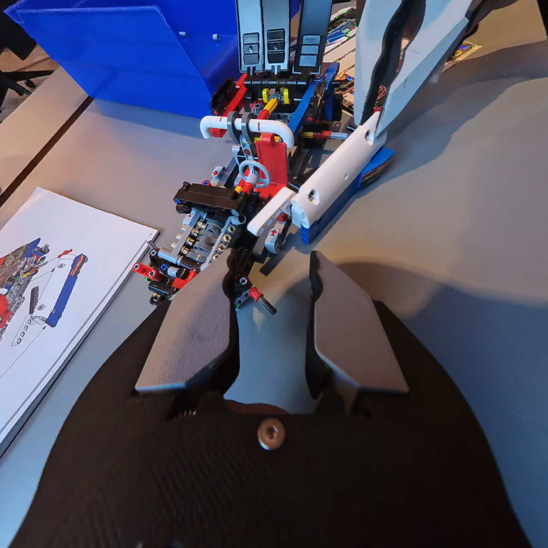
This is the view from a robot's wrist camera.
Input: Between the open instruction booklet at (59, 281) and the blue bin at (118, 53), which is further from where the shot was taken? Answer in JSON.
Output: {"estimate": "blue bin"}
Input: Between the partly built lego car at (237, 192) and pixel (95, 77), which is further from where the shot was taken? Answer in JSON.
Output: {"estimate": "pixel (95, 77)"}
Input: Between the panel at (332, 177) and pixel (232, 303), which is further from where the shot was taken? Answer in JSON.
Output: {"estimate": "panel at (332, 177)"}
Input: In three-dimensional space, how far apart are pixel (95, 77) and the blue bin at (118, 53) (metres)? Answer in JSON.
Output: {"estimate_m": 0.10}
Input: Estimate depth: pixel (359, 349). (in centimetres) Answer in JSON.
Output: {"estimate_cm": 7}
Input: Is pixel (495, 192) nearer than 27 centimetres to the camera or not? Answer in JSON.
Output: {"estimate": true}
